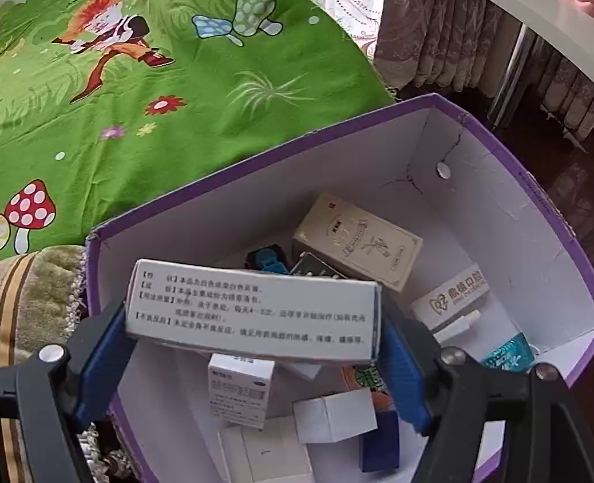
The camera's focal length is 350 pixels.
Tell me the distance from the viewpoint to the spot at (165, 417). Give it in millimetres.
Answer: 211 mm.
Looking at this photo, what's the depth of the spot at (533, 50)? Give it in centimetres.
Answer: 48.4 cm.
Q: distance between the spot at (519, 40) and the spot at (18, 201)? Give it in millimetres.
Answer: 797 mm.
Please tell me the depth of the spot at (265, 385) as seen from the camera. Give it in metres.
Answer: 0.206 m.
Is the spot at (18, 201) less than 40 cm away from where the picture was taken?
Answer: Yep.
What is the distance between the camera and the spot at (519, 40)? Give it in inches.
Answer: 19.4 in.
